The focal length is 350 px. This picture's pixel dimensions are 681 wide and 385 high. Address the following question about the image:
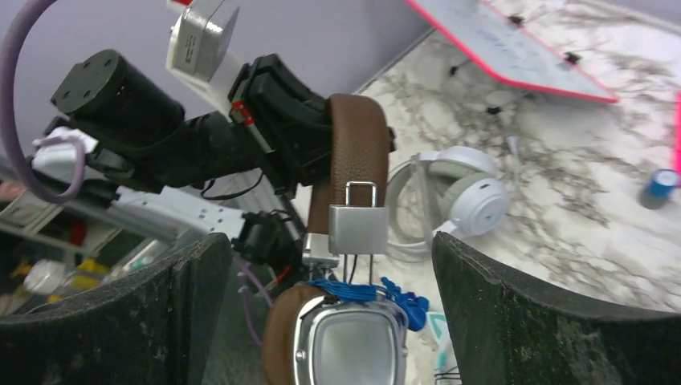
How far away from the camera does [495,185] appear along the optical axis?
501 millimetres

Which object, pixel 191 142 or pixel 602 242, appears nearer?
pixel 191 142

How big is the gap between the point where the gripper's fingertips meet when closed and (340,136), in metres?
0.069

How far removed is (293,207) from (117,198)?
33.9 cm

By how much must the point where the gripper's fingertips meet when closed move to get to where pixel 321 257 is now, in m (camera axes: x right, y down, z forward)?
(-0.013, 0.035, 0.150)

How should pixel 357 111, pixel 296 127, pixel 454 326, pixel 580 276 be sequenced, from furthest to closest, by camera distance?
1. pixel 580 276
2. pixel 296 127
3. pixel 357 111
4. pixel 454 326

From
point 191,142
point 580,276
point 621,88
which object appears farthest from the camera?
point 621,88

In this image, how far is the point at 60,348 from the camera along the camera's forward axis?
0.060 m

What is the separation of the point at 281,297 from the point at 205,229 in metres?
0.380

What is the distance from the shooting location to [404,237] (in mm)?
616

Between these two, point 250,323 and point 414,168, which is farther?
point 250,323

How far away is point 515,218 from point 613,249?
130mm

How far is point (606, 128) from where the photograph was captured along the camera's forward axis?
0.551m

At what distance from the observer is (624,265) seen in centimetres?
46.3

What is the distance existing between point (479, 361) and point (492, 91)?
676mm

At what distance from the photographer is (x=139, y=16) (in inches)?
22.68

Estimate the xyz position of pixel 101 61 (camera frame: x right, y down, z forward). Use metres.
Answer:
(-0.169, -0.094, 0.241)

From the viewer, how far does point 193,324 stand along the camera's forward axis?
0.363 feet

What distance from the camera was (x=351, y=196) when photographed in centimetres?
18.3

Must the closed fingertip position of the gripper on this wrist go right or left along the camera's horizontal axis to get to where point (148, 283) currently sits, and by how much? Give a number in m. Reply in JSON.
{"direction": "left", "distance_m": 0.044}

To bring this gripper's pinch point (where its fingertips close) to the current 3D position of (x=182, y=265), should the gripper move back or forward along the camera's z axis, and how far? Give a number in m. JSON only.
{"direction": "back", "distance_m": 0.044}

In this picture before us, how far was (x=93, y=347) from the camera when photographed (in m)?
0.068

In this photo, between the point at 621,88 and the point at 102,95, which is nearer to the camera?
the point at 102,95

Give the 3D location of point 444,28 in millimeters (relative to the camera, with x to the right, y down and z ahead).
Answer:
(136, -222, 463)

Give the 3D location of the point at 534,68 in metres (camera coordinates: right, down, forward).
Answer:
(0.269, -0.177, 0.484)

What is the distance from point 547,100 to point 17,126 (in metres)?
0.929
